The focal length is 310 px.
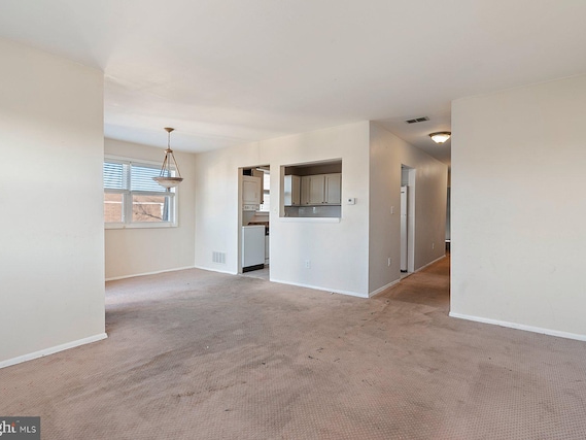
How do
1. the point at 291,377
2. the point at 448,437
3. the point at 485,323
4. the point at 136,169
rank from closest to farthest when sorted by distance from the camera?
the point at 448,437, the point at 291,377, the point at 485,323, the point at 136,169

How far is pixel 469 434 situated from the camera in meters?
1.63

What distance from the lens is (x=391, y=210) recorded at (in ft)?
16.4

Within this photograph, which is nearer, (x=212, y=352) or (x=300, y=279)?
(x=212, y=352)

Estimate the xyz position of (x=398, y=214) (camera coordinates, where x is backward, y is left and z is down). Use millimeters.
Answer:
(-5209, -1781, -89)

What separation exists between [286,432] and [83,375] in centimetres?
160

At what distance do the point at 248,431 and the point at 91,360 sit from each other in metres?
1.62

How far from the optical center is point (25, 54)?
98.5 inches

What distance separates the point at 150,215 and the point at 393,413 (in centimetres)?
572

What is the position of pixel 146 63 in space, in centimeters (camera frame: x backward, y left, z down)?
(-276, 129, -138)

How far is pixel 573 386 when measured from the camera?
2077mm

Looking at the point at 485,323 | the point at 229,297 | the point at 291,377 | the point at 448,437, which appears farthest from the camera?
the point at 229,297

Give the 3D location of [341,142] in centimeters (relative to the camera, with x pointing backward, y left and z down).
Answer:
(-463, -73, -116)

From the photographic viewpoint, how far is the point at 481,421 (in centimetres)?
173

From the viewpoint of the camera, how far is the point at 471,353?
2597 millimetres

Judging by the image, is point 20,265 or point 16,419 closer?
point 16,419

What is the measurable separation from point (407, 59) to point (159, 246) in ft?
18.1

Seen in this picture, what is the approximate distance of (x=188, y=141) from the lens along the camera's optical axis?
18.7ft

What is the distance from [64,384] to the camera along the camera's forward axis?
2.15 metres

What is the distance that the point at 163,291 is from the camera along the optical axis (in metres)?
4.78

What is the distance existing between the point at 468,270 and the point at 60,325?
13.3 feet

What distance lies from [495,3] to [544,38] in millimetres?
716

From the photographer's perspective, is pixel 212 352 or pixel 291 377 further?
pixel 212 352
